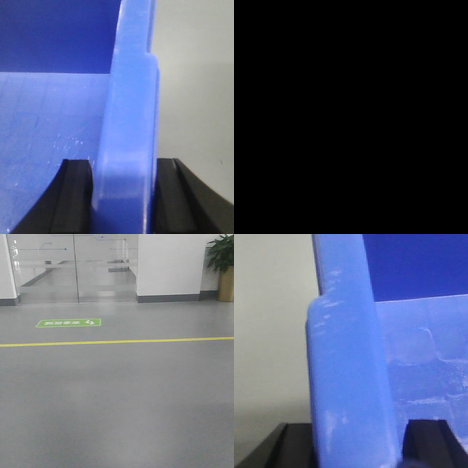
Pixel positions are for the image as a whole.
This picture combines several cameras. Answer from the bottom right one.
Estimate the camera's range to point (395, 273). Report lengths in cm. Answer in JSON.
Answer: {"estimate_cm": 27.6}
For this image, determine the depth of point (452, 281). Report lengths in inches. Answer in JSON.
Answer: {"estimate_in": 11.7}
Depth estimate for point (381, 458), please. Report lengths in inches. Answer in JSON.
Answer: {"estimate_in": 3.6}
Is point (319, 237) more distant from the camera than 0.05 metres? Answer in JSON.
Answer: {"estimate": true}
